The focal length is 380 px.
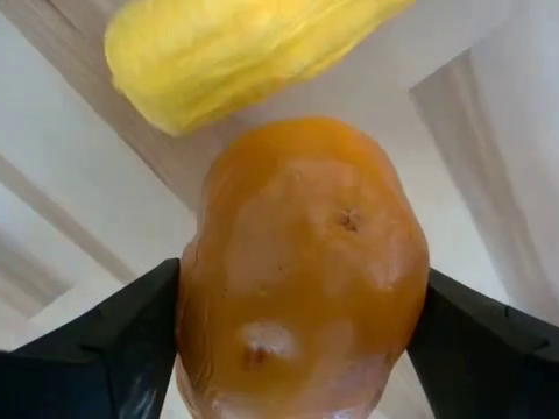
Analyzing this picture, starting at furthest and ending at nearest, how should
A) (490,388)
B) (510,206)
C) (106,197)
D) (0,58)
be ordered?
(510,206), (106,197), (0,58), (490,388)

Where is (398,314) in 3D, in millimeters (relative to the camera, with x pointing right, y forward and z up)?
(26, 83, -23)

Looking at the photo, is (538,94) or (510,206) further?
(510,206)

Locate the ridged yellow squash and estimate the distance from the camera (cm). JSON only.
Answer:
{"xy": [226, 52], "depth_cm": 9.0}

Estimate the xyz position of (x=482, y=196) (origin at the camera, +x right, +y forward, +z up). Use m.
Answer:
(0.087, 0.168, 0.006)

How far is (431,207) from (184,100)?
11.8 cm

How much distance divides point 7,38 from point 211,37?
7.0 centimetres

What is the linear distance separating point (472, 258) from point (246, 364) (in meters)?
0.144

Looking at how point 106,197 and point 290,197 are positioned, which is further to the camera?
point 106,197

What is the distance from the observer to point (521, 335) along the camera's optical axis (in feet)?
0.215

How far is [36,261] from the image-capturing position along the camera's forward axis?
14.4cm

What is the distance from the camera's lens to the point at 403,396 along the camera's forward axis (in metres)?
0.228

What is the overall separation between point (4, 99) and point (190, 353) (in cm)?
10.2

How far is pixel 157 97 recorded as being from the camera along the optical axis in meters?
0.090

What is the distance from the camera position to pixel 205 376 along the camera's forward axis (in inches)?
3.21

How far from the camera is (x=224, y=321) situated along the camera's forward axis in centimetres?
7.9

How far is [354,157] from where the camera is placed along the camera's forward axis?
0.087m

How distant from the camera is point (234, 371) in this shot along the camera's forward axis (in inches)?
3.11
